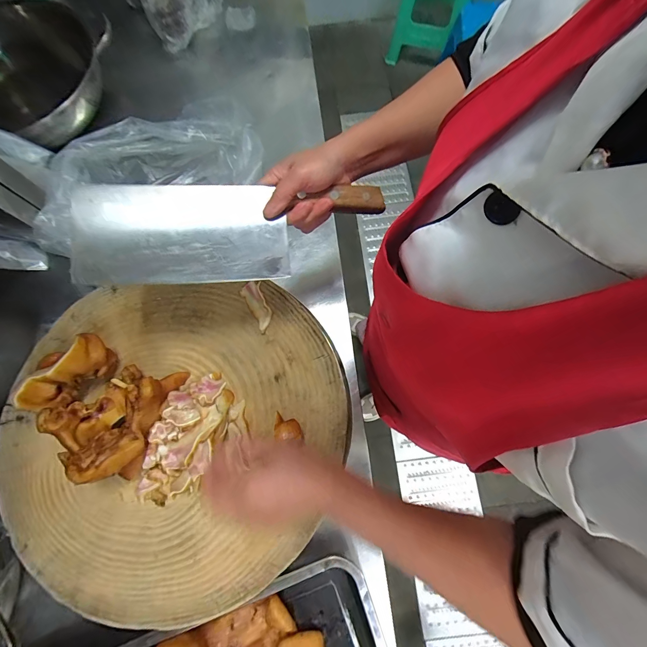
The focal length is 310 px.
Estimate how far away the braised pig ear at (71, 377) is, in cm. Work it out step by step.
Endpoints: (16, 408), (106, 345)
Real size ≈ 14.4 cm
Size in the image = √((106 - 16)² + (408 - 345)²) = 110 px
Depth = focal length · real size / size in the image = 310 · 14.4 / 110 = 40.6 cm
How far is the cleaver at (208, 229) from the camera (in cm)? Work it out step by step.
Endpoints: (71, 211), (383, 211)
Real size ≈ 36.3 cm
Size in the image = 383 - 71 = 312 px
Depth = focal length · real size / size in the image = 310 · 36.3 / 312 = 36.1 cm
